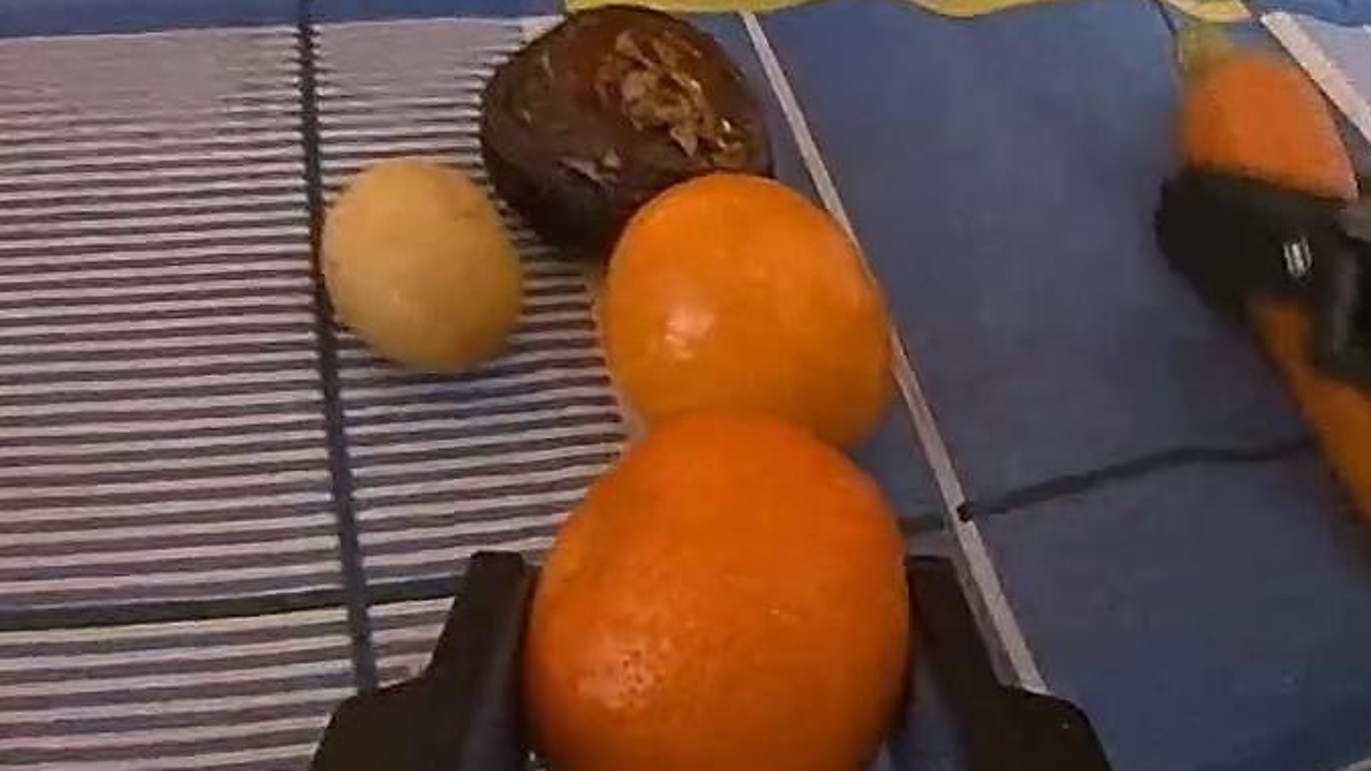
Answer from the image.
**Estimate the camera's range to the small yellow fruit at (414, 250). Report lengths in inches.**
6 inches

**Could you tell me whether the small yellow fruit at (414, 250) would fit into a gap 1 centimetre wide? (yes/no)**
no

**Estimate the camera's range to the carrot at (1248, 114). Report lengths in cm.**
20 centimetres

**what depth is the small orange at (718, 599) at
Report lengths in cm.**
10 centimetres

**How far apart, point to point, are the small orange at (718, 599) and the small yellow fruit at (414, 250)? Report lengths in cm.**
7 centimetres

